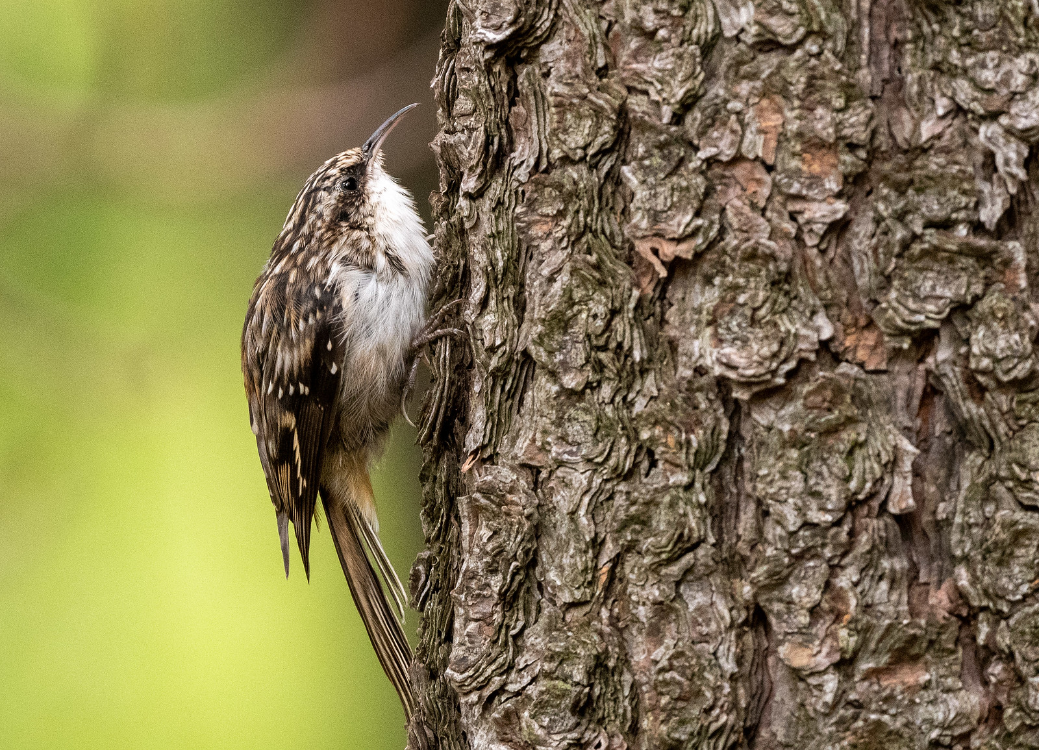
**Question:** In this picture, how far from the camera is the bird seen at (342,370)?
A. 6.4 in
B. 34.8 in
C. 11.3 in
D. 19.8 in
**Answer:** C

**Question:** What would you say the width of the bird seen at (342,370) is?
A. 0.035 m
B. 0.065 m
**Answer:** A

